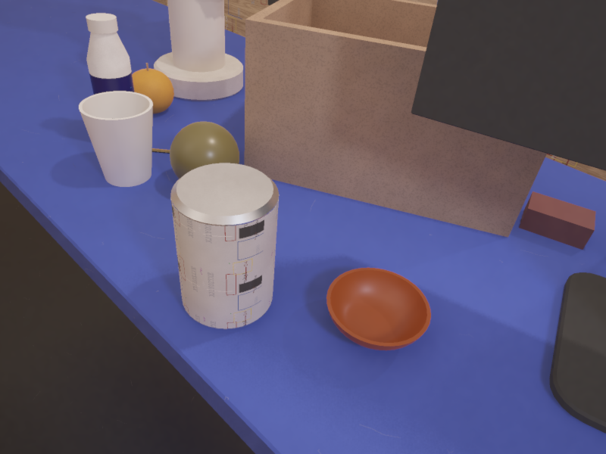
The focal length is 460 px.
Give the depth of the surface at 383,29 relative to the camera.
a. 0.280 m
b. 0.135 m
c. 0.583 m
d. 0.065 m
c. 0.583 m

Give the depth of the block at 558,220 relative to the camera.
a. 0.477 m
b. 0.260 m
a. 0.477 m

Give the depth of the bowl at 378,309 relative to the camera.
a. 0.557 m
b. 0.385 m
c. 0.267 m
b. 0.385 m

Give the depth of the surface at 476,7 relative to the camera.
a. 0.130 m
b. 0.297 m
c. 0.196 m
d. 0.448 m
b. 0.297 m

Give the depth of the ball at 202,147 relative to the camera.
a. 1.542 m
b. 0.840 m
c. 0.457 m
c. 0.457 m

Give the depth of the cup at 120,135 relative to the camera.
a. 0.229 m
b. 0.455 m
b. 0.455 m

